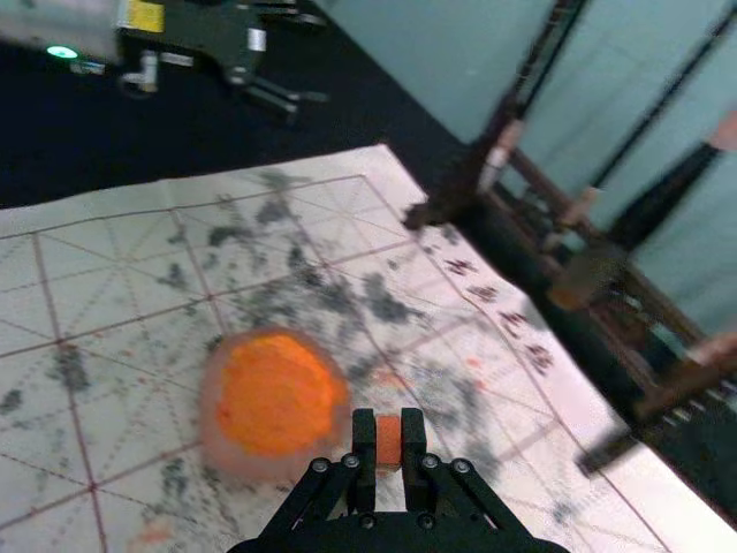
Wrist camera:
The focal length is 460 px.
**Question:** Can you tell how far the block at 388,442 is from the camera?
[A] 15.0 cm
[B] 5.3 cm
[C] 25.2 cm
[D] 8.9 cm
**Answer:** A

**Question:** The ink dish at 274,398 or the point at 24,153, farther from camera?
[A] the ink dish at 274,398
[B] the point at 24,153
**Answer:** B

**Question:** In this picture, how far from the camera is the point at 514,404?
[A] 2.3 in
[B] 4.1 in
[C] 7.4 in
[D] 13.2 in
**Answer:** D

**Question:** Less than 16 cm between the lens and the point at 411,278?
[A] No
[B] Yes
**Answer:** A

